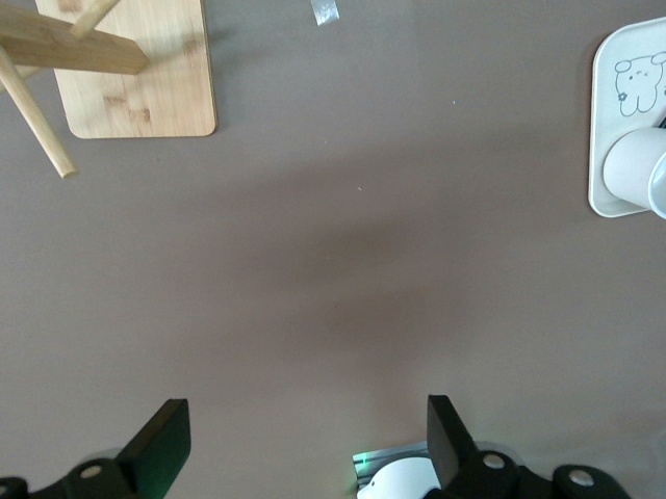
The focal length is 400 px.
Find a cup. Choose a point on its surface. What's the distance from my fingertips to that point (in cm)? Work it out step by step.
Where the fingertips would meet: pixel (311, 406), depth ≈ 16.4 cm
Cup: pixel (635, 165), depth ≈ 44.0 cm
Ahead = object depth - fingertip depth = 44.0 - 16.4 = 27.6 cm
Right of the fingertips ≈ 33.9 cm
Down from the fingertips ≈ -15.9 cm
Distance = sqrt(ahead^2 + right^2 + down^2) = sqrt(27.6^2 + 33.9^2 + (-15.9)^2) = 46.5 cm
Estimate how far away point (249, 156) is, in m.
0.470
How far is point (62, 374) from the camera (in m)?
0.573
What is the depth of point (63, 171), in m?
0.229
